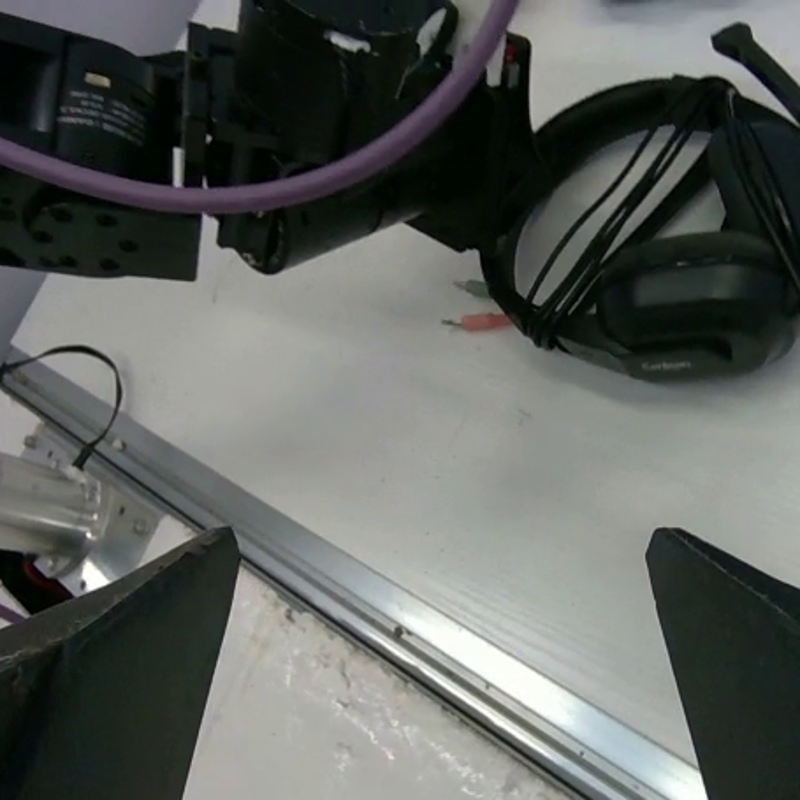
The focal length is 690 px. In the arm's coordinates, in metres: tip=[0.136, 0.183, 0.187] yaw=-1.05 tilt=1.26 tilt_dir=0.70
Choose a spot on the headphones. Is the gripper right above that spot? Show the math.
Headphones: pixel (686, 306)
Going straight down, the gripper lands at: (652, 618)
Error right in the picture ≈ 0.042 m
Error up in the picture ≈ 0.118 m
Picture right, in the arm's axes = (cos(yaw), sin(yaw)) = (cos(-1.05), sin(-1.05)) = (0.498, -0.867)
Picture up, in the arm's axes = (-sin(yaw), cos(yaw)) = (0.867, 0.498)
Move = error right * picture right + error up * picture up = 0.042 * (0.498, -0.867) + 0.118 * (0.867, 0.498) = (0.123, 0.022) m
New position = tip + move = (0.136, 0.183) + (0.123, 0.022) = (0.259, 0.205) m
Distance to move = sqrt(0.123^2 + 0.022^2) = 0.125 m
Lined up (within 0.02 m)? 0.125 >= 0.02, so no
